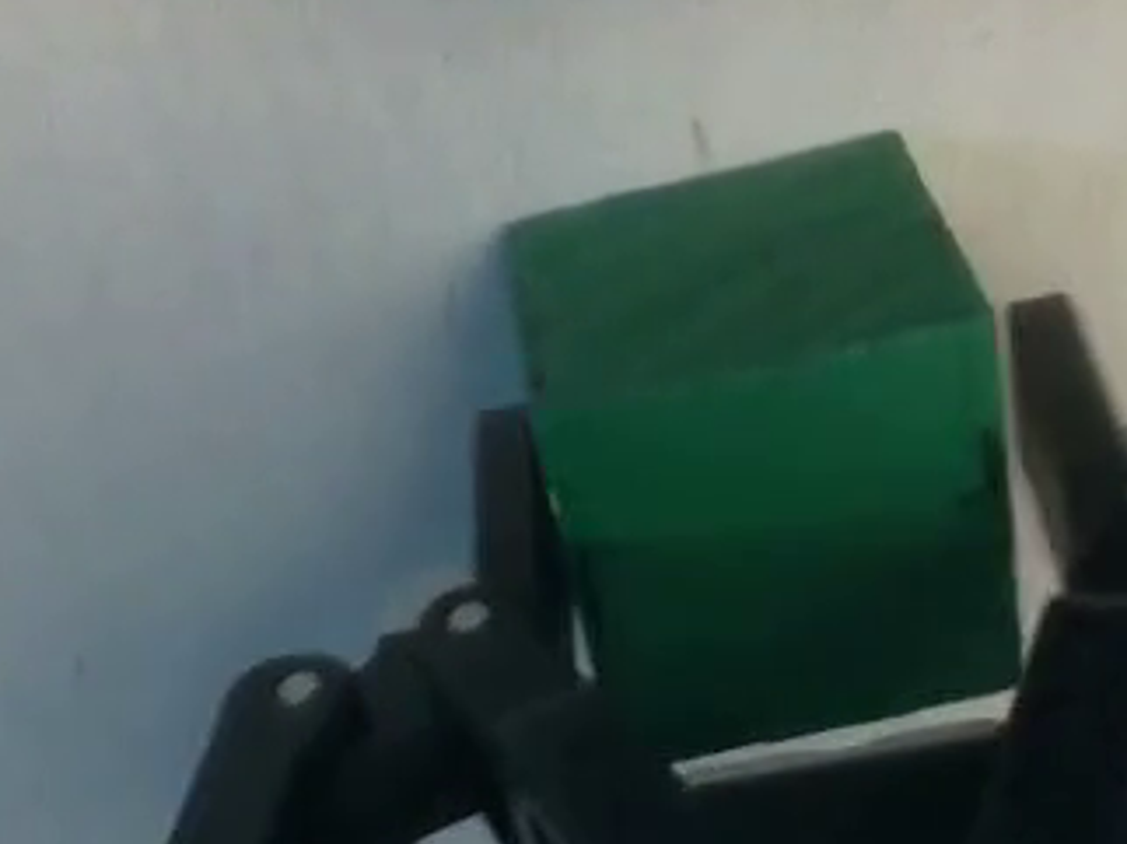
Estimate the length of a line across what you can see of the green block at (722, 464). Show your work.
Actual size ≈ 4.8 cm
Edge pixels: (550, 505), (1003, 398)
Size in the image = √((1003 - 550)² + (505 - 398)²) = 465 px
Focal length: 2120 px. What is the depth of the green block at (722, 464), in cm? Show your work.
Depth = focal length × actual size / size in the image = 2120 × 4.8 / 465 = 21.9 cm
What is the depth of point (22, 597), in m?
0.292
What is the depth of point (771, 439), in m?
0.223
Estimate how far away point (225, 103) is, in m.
0.251
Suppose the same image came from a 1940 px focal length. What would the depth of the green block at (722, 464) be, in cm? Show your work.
Depth = focal length × actual size / size in the image = 1940 × 4.8 / 465 = 20.0 cm
